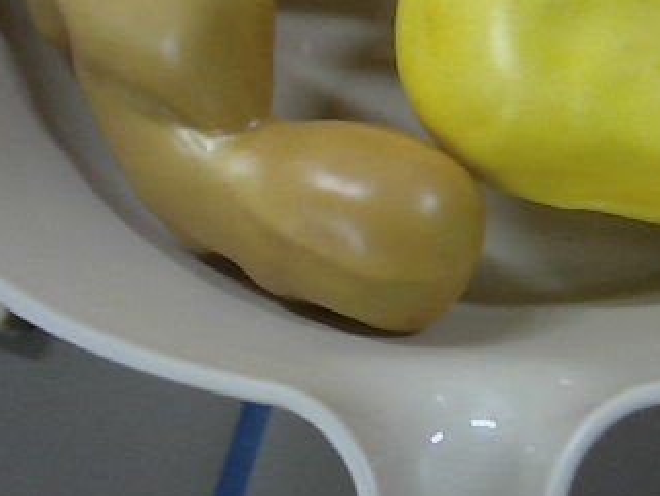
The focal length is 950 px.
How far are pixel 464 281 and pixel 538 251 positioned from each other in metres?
0.030

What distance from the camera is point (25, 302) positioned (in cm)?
15.1

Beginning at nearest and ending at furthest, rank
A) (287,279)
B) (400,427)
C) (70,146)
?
(400,427)
(287,279)
(70,146)

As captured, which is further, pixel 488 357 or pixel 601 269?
pixel 601 269

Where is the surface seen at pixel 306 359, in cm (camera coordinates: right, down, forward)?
(-0.4, 1.8, 15.6)

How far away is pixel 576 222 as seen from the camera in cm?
18.7

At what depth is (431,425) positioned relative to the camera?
0.144 meters

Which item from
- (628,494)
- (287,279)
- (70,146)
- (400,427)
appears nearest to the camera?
(400,427)

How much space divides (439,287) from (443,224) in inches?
0.43

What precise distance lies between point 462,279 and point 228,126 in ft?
0.162

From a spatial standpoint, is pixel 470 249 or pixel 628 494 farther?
pixel 628 494

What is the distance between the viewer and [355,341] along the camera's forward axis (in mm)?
164

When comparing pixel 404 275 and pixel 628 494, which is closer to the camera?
pixel 404 275

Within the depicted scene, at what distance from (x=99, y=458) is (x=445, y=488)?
21.7 centimetres

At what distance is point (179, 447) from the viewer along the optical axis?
0.327m

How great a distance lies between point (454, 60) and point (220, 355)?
0.201 ft

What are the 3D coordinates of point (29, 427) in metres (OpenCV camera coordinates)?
(-0.103, 0.062, 0.336)

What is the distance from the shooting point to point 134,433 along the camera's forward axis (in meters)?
0.330

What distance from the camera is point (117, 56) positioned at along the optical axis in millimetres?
167

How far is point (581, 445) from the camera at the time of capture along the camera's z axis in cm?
13.7

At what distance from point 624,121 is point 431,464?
2.48 inches

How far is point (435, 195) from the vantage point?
15.6 cm

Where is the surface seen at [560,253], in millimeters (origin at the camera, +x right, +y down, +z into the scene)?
(45, 1, 186)
